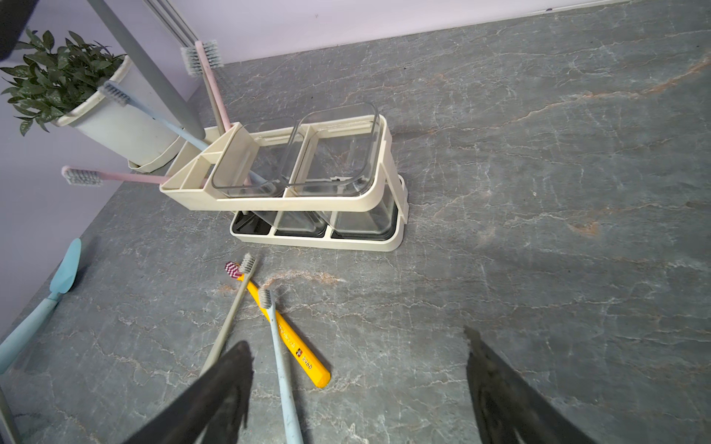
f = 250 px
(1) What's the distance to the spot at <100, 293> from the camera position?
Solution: 392 mm.
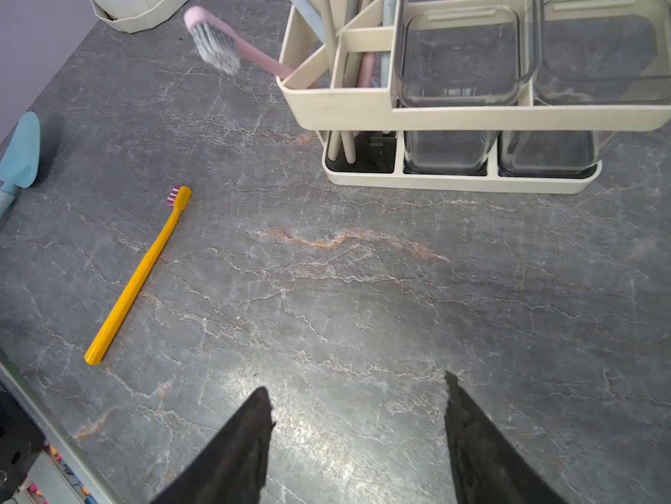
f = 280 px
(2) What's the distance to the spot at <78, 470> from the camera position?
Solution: 274 mm.
